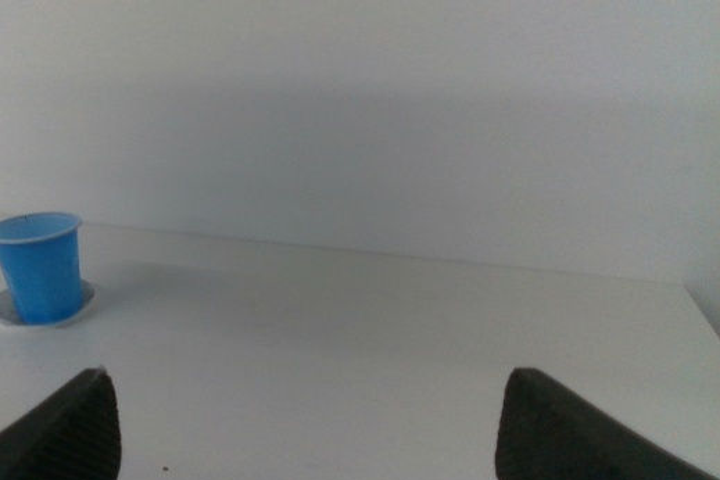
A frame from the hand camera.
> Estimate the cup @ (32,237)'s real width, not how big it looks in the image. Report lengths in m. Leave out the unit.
0.058
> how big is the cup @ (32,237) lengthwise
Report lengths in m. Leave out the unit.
0.091
